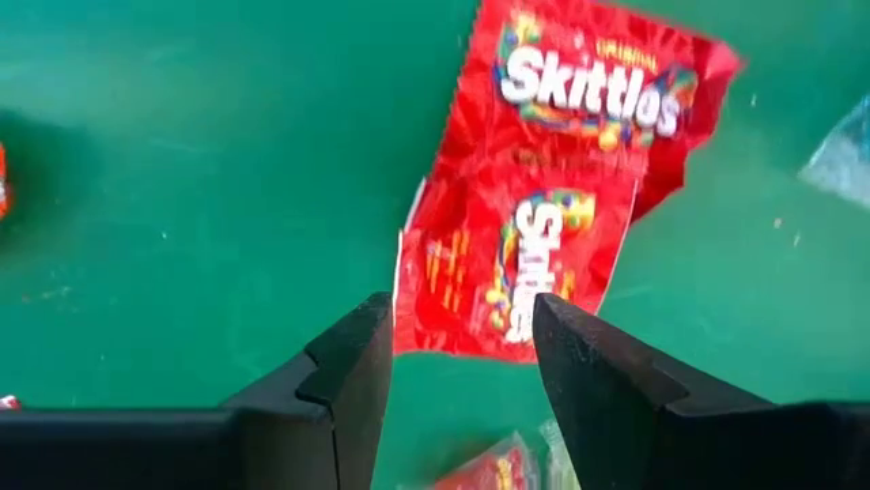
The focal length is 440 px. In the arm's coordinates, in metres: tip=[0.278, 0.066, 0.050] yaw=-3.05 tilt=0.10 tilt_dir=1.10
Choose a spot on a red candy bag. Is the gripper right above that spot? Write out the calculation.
Red candy bag: at (590, 93)
Spot straight below the gripper: (471, 241)
Gap right in the image ≈ 0.034 m
Gap up in the image ≈ 0.048 m
Image right, in the arm's axes = (cos(yaw), sin(yaw)) = (cos(-3.05), sin(-3.05)) = (-0.996, -0.091)
Image up, in the arm's axes = (-sin(yaw), cos(yaw)) = (0.091, -0.996)
Move = gap right * image right + gap up * image up = 0.034 * (-0.996, -0.091) + 0.048 * (0.091, -0.996) = (-0.029, -0.051) m
New position = tip + move = (0.278, 0.066) + (-0.029, -0.051) = (0.249, 0.015) m
Distance to move = sqrt((-0.029)^2 + (-0.051)^2) = 0.059 m
Lined up (within 0.02 m)? 0.059 >= 0.02, so no
